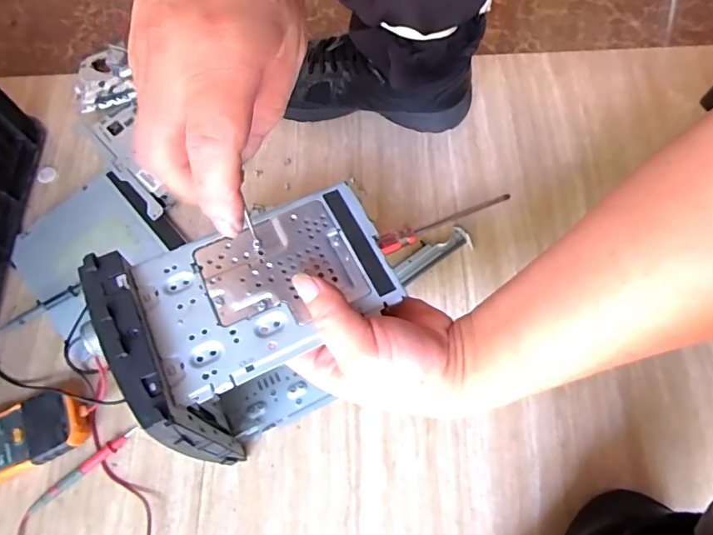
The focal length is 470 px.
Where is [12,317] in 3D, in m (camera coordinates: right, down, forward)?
(-0.368, 0.053, 0.497)

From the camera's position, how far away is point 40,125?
0.58 m

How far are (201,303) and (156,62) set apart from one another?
0.15 metres

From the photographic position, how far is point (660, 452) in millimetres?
428

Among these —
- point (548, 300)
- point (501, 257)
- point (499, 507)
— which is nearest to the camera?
point (548, 300)

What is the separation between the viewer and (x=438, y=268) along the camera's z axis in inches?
19.52

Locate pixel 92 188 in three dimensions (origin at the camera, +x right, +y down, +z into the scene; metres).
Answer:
(-0.305, -0.091, 0.540)

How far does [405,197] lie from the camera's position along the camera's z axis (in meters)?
0.53

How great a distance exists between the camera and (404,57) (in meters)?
0.44

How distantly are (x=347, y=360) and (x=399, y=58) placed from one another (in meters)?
0.30

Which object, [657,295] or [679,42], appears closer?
[657,295]

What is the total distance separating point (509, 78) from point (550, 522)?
0.48m

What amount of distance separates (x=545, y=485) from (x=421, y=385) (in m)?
0.25

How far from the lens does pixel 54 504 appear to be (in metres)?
0.42

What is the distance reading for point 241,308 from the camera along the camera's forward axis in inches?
11.39

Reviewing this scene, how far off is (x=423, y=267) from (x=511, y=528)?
0.25m

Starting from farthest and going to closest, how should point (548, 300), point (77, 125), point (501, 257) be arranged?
point (77, 125) > point (501, 257) > point (548, 300)

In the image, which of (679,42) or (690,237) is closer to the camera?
(690,237)

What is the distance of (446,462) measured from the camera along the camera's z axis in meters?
0.43

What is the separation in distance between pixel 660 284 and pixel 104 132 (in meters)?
0.57

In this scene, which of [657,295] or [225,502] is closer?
[657,295]

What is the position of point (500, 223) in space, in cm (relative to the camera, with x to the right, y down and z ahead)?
(15.4, -4.7, 50.9)

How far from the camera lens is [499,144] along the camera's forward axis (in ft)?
1.79
